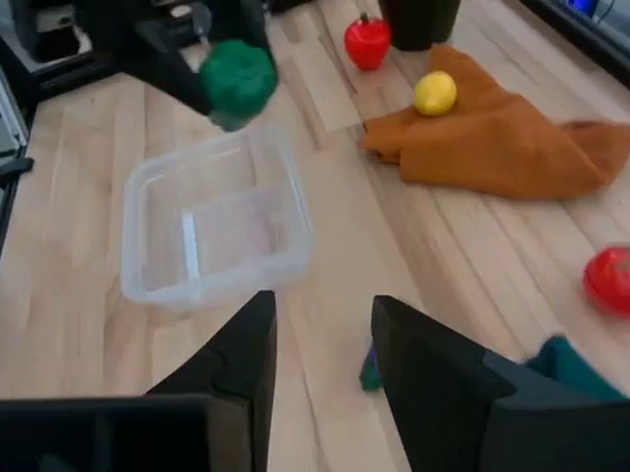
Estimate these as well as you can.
farther from camera: point (282,32) than point (513,390)?
yes
Point (474,336) and point (282,32): distance in centimeters? Use a full sentence.
In the real scene, point (474,336) and point (282,32) are separated by 53.1 centimetres, point to point.
Tell me the distance between the camera and point (51,222). I need it in centimeters. Use a full sentence.
The camera is separated from point (51,222) by 51.0 centimetres.
How far does the camera sit from point (474,336) in centimeters? Use a full sentence.
The distance between the camera and point (474,336) comes out to 34.3 centimetres.
In three-dimensional space, how far apart are point (51,222) and point (587,258) in centimeters? Use a full sentence.
Point (587,258) lies at a distance from point (51,222) of about 57.3 centimetres.
Need depth of point (59,362) from the camera. I need it in centimeters. Use a full sentence.
Point (59,362) lies at roughly 39.3 centimetres from the camera.
Could you estimate how far point (587,258) is from the camera in centimeters? Use a full sentence.
In camera coordinates, point (587,258) has a depth of 36.5 centimetres.
